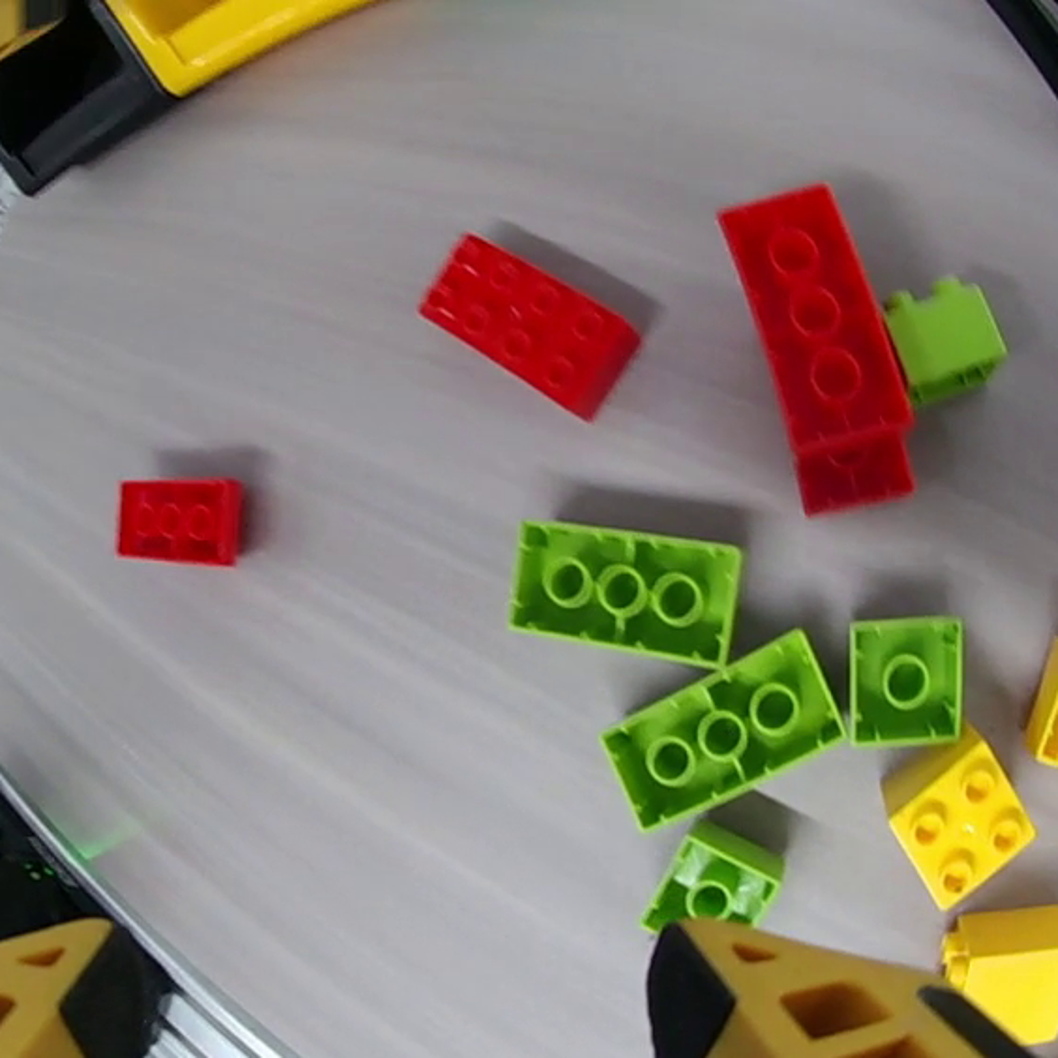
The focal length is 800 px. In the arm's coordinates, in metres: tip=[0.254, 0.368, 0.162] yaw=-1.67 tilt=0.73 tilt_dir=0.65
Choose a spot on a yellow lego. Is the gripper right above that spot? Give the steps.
Yellow lego: pixel (959, 822)
Where the gripper would land: (675, 773)
Gap right in the image ≈ 0.080 m
Gap up in the image ≈ -0.008 m
Image right, in the arm's axes = (cos(yaw), sin(yaw)) = (cos(-1.67), sin(-1.67)) = (-0.099, -0.995)
Image up, in the arm's axes = (-sin(yaw), cos(yaw)) = (0.995, -0.099)
Move = gap right × image right + gap up × image up = 0.080 × (-0.099, -0.995) + (-0.008) × (0.995, -0.099) = (-0.016, -0.079) m
New position = tip + move = (0.254, 0.368) + (-0.016, -0.079) = (0.238, 0.289) m
Distance to move = √((-0.016)² + (-0.079)²) = 0.081 m
Lined up (within 0.02 m)? 0.081 ≥ 0.02, so no
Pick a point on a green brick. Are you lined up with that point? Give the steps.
Green brick: pixel (755, 719)
Where the gripper would land: (675, 773)
Gap right in the image ≈ 0.022 m
Gap up in the image ≈ 0.015 m
Image right, in the arm's axes = (cos(yaw), sin(yaw)) = (cos(-1.67), sin(-1.67)) = (-0.099, -0.995)
Image up, in the arm's axes = (-sin(yaw), cos(yaw)) = (0.995, -0.099)
Move = gap right × image right + gap up × image up = 0.022 × (-0.099, -0.995) + 0.015 × (0.995, -0.099) = (0.013, -0.023) m
New position = tip + move = (0.254, 0.368) + (0.013, -0.023) = (0.267, 0.345) m
Distance to move = √(0.013² + (-0.023)²) = 0.026 m
Lined up (within 0.02 m)? 0.026 ≥ 0.02, so no
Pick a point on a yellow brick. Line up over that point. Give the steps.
Yellow brick: pixel (1015, 959)
Where the gripper would land: (675, 773)
Gap right in the image ≈ 0.107 m
Gap up in the image ≈ -0.051 m
Image right, in the arm's axes = (cos(yaw), sin(yaw)) = (cos(-1.67), sin(-1.67)) = (-0.099, -0.995)
Image up, in the arm's axes = (-sin(yaw), cos(yaw)) = (0.995, -0.099)
Move = gap right × image right + gap up × image up = 0.107 × (-0.099, -0.995) + (-0.051) × (0.995, -0.099) = (-0.061, -0.101) m
New position = tip + move = (0.254, 0.368) + (-0.061, -0.101) = (0.193, 0.267) m
Distance to move = √((-0.061)² + (-0.101)²) = 0.118 m
Already lined up (within 0.02 m)? 0.118 ≥ 0.02, so no
